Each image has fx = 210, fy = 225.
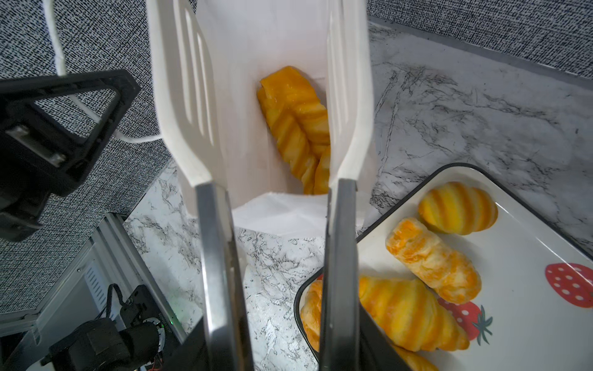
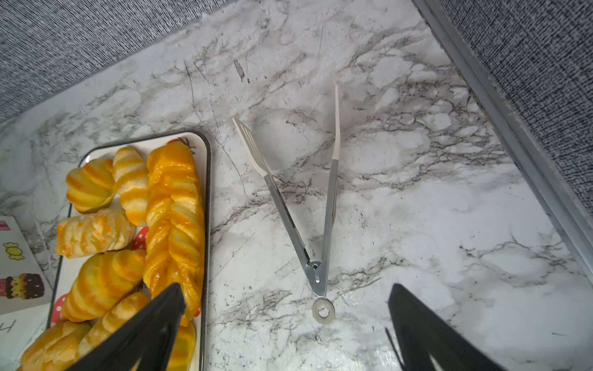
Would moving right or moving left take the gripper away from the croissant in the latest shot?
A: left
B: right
B
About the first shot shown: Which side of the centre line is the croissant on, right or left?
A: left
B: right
B
